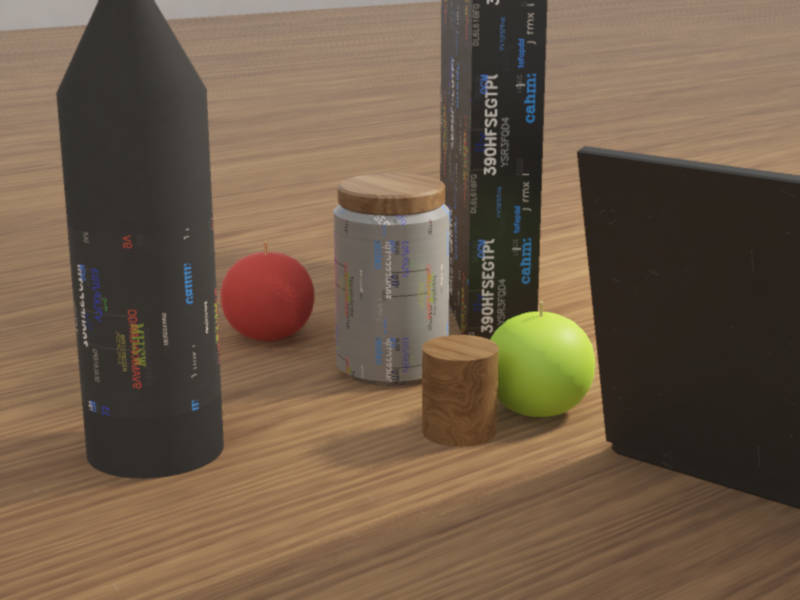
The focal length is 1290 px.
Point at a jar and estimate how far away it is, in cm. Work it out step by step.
Location: (389, 275)
Endpoints: (391, 173), (391, 385)
Apparent span = 385 - 173 = 212 px
Real span ≈ 15.6 cm
Depth = focal length × real span / apparent span = 1290 × 15.6 / 212 = 94.9 cm
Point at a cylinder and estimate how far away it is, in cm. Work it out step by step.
Location: (459, 390)
Endpoints: (460, 335), (460, 446)
Apparent span = 446 - 335 = 111 px
Real span ≈ 7.4 cm
Depth = focal length × real span / apparent span = 1290 × 7.4 / 111 = 86.0 cm
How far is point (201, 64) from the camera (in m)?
2.726
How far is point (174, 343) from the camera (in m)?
0.774
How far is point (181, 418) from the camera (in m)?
0.790
